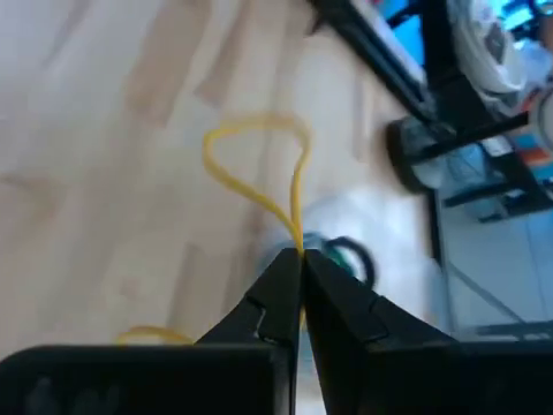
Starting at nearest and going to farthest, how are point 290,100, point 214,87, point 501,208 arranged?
point 214,87
point 290,100
point 501,208

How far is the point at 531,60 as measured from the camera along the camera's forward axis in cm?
134.7

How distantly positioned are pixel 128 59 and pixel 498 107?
4.669ft

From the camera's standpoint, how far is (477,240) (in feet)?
10.73

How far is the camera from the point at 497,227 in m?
3.77

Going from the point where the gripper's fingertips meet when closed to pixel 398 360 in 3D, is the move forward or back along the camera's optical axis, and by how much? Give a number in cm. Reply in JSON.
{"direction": "back", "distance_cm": 5.8}

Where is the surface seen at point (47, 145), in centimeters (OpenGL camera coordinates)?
(-14.1, 3.8, -22.7)

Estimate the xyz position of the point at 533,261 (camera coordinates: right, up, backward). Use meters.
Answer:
(2.917, -0.606, -4.231)

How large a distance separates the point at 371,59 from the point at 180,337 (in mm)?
528

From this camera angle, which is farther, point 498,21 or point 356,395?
point 498,21

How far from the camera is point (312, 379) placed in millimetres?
328

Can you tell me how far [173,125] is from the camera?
30.0 cm

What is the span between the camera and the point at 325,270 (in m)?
0.09

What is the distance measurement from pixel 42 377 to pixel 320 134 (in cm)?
43.9

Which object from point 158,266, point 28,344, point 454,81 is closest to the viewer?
point 28,344

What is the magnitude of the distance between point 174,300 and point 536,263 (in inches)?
198.19

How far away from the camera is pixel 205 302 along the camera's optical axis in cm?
27.6

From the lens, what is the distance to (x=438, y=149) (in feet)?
1.99

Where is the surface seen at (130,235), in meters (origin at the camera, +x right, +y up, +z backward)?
(-0.097, -0.019, -0.249)

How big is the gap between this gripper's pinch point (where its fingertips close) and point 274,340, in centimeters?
5.2

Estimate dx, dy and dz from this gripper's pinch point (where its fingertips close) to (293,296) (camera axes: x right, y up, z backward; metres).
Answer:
(-0.006, 0.000, 0.034)

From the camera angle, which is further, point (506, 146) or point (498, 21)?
point (506, 146)

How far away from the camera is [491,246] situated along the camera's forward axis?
3.50 metres

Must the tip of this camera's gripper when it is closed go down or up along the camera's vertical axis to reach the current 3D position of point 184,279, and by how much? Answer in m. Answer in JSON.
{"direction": "down", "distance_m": 0.034}

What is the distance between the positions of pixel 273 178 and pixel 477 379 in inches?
13.22

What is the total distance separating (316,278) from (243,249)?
0.23m
